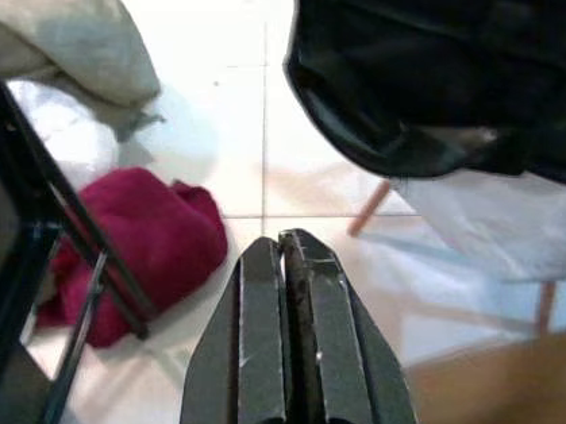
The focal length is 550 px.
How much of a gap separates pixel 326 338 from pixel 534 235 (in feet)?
2.330

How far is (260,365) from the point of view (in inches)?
2.87

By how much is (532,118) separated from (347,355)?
54.3cm

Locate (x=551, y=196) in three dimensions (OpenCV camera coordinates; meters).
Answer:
(0.302, -0.018, 0.647)

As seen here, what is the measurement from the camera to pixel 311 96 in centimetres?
65.0

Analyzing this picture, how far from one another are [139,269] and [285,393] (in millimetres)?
841

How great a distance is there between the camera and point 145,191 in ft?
2.958

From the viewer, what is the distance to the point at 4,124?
1.817ft

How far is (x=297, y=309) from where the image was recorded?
8.3cm

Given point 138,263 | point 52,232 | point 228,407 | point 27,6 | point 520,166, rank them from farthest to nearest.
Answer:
point 27,6 > point 138,263 > point 52,232 > point 520,166 > point 228,407

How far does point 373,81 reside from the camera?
0.627 meters

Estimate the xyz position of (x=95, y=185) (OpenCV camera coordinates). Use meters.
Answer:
(-0.306, -0.043, 0.883)

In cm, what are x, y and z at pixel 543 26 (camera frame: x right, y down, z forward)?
(22.9, -16.4, 50.0)

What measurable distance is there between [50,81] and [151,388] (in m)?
0.602

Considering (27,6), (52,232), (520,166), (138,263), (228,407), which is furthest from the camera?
(27,6)

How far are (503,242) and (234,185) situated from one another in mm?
567

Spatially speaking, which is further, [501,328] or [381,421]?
[501,328]

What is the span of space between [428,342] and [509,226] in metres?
0.283

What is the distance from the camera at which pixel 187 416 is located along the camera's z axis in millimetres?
71

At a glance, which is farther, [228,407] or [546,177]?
[546,177]

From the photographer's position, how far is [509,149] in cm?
57.8

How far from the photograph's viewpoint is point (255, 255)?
0.094 metres

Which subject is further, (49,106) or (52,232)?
(49,106)
